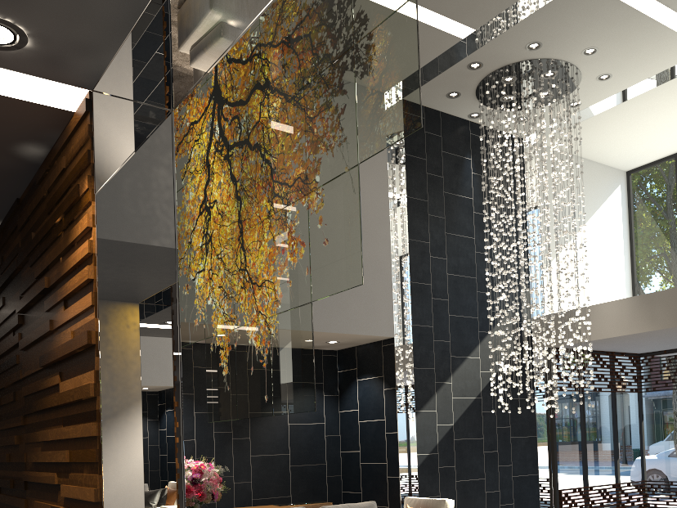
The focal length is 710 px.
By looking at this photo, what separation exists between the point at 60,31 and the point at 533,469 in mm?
9077

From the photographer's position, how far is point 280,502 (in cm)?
884

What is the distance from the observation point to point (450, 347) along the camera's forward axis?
9.42 meters

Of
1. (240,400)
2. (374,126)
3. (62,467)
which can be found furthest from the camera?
(240,400)

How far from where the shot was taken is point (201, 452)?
8430 millimetres

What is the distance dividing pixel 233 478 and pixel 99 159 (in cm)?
664

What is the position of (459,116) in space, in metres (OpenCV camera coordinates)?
(1.67, -1.84, 10.43)

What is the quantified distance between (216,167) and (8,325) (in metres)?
1.68

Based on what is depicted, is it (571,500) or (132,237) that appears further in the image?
(571,500)

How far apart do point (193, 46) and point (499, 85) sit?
25.1ft

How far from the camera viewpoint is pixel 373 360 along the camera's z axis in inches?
362

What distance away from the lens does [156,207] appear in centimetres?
281

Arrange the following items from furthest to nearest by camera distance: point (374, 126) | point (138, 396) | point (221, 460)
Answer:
point (221, 460)
point (374, 126)
point (138, 396)

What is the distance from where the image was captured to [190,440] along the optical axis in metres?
8.39

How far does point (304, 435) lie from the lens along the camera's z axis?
9.30 m

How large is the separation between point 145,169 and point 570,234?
6.92 metres

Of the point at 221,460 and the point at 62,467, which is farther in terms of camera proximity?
the point at 221,460

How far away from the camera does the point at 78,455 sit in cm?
262

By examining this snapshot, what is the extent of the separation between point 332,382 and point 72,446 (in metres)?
7.16

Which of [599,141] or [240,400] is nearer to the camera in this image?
[240,400]

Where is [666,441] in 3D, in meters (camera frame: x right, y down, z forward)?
(5.36, 2.98, 11.03)

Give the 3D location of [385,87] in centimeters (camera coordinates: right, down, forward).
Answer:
(21, -71, 338)

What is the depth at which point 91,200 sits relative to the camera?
8.77 feet
